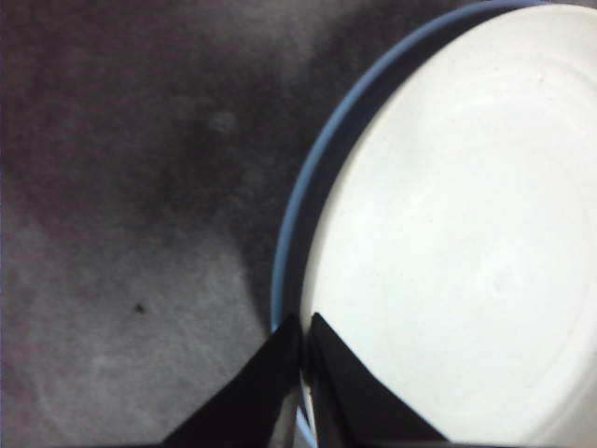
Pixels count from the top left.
[request] depth of the point at (483, 272)
1: 2.1 cm 2: 8.9 cm 3: 4.3 cm 4: 18.3 cm
[reply] 4
[request] Tell me the distance from the camera to the point at (544, 217).
1: 33.2 cm 2: 19.0 cm
[reply] 2
[request] Does the point at (447, 197) or the point at (110, 365) sit farther from the camera?
1: the point at (447, 197) 2: the point at (110, 365)
[reply] 1
[request] Is the point at (78, 123) located more distant from the camera compared to the point at (438, 404)?
1: No 2: Yes
[reply] 1
[request] Checking: how far is the point at (544, 217) from the point at (483, 272)?
1: 6.1 cm 2: 3.9 cm 3: 9.8 cm 4: 2.4 cm
[reply] 2
[request] Guess how far the point at (340, 172) is from the lens.
1: 13.5 cm 2: 6.9 cm
[reply] 1
